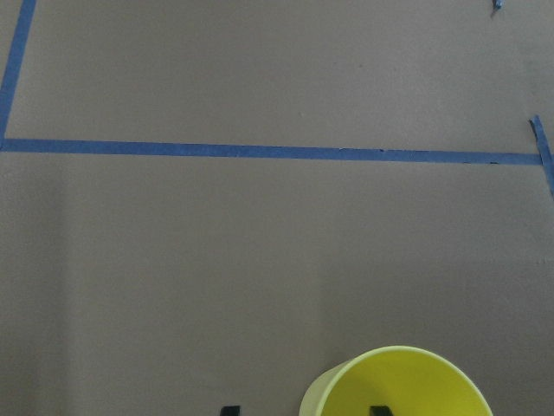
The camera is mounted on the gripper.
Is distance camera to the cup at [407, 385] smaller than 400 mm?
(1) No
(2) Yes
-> (2)
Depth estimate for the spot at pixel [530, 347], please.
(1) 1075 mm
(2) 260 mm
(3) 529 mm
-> (2)
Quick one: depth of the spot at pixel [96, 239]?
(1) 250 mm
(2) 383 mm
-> (1)
